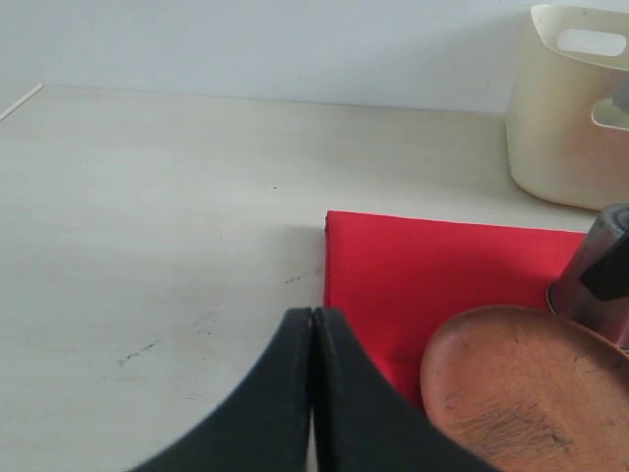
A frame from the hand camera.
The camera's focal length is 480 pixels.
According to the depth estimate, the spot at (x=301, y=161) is 53.7 cm from the camera.
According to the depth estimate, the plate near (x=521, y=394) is 29.0 cm from the camera.
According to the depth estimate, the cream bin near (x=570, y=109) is 43.4 cm from the camera.
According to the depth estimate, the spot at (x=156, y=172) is 50.5 cm from the camera.
